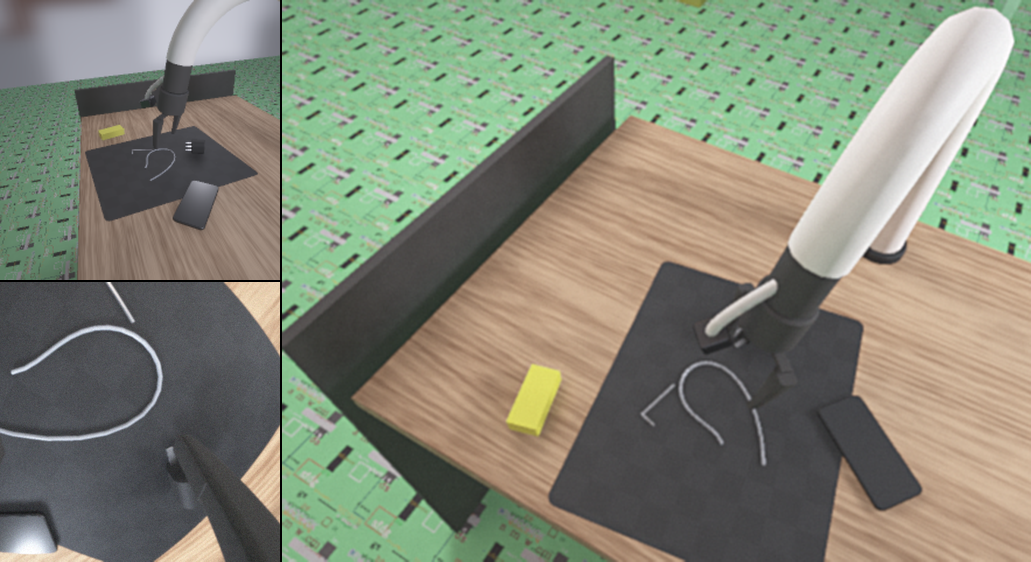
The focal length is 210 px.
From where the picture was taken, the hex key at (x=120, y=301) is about 0.151 m away.
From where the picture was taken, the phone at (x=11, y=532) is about 0.190 m away.
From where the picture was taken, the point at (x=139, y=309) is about 0.160 m away.
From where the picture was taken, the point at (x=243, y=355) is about 0.197 m away.
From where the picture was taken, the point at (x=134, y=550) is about 0.251 m away.
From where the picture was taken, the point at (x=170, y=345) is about 0.176 m away.
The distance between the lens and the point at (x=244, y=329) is 0.189 m.
